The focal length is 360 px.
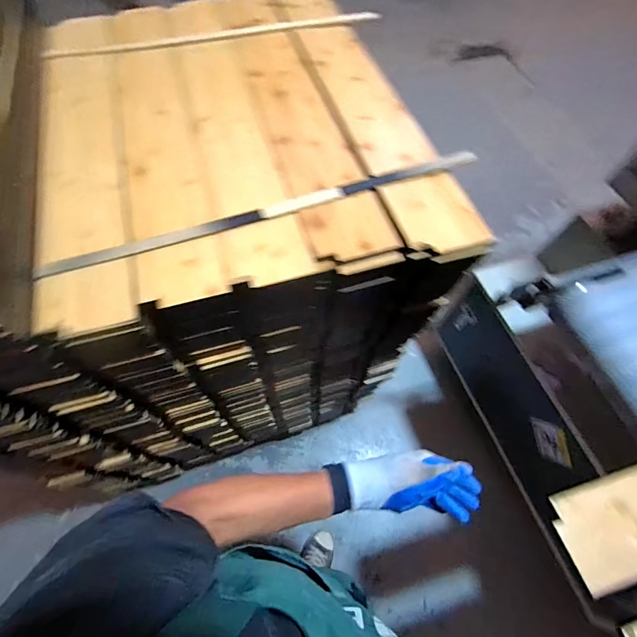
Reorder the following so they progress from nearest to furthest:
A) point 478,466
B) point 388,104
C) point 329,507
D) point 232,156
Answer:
1. point 329,507
2. point 232,156
3. point 388,104
4. point 478,466

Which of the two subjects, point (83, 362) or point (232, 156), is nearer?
point (83, 362)

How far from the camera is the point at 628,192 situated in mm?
996

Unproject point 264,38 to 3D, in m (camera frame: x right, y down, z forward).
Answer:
(-0.106, -0.540, 0.687)

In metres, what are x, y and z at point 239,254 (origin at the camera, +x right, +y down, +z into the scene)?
(-0.105, -0.084, 0.467)

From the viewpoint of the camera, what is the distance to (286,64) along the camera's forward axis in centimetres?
67.1

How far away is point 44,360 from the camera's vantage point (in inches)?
16.63

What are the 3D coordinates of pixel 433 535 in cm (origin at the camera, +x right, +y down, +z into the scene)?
(39.3, 74.8, 127.7)

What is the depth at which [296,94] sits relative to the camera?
0.64 metres

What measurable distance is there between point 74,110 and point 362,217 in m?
0.51

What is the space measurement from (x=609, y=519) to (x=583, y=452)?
1.781ft

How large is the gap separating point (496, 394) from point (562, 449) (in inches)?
10.92

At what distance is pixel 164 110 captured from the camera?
59.9 cm

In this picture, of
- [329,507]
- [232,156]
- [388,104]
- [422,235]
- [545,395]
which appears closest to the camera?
[329,507]

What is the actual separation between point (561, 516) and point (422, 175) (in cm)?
52.7

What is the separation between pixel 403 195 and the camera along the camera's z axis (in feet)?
1.69

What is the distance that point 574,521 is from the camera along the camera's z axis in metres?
0.54

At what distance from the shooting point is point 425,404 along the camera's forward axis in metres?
1.62

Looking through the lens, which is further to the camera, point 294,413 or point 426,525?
point 426,525

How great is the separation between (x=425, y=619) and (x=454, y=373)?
86.3 centimetres

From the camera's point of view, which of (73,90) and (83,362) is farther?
(73,90)

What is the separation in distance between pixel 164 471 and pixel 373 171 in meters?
1.10

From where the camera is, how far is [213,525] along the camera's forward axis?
0.37 metres
